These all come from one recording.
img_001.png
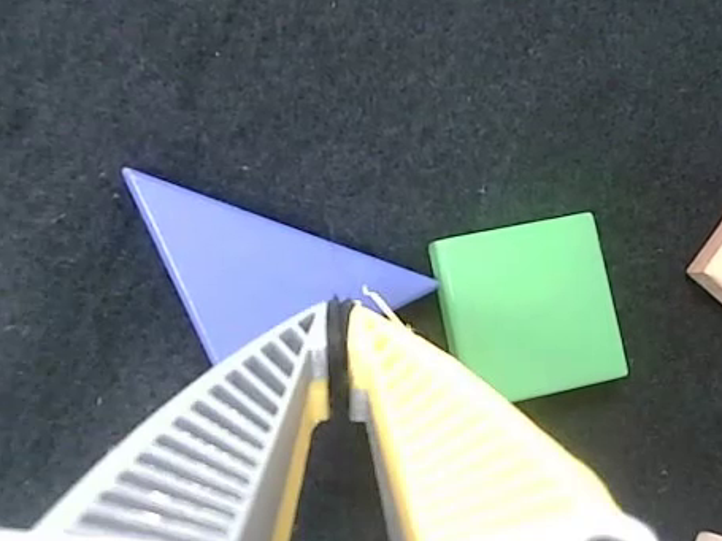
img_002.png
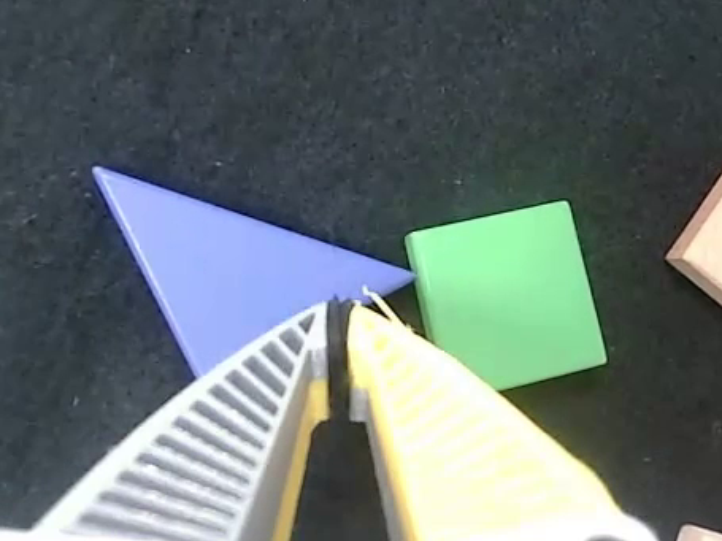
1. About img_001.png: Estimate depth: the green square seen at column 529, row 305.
14.7 cm.
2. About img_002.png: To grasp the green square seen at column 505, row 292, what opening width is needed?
3.6 cm.
